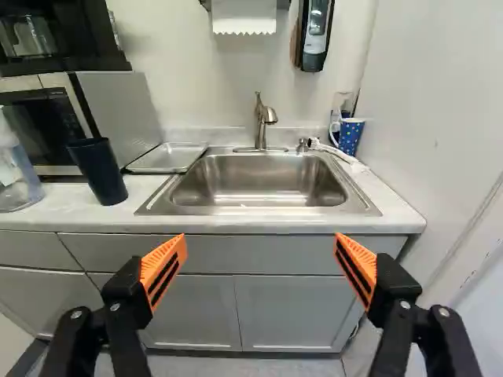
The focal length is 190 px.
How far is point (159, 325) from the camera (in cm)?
76.4
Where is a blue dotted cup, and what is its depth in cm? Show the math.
Location: (351, 126)
Endpoints: (340, 132), (359, 138)
Apparent size = √((359 − 340)² + (138 − 132)²) = 20 px
Real size ≈ 7.7 cm
Distance from the camera = focal length × real size ÷ apparent size = 190 × 7.7 ÷ 20 = 73.2 cm
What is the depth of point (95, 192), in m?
0.487
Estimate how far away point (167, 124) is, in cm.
92.7
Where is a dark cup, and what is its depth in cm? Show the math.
Location: (93, 156)
Endpoints: (85, 139), (110, 205)
Apparent size = √((110 − 85)² + (205 − 139)²) = 71 px
Real size ≈ 17.9 cm
Distance from the camera = focal length × real size ÷ apparent size = 190 × 17.9 ÷ 71 = 47.9 cm
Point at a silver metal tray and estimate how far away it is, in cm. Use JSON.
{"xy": [171, 157], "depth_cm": 81.0}
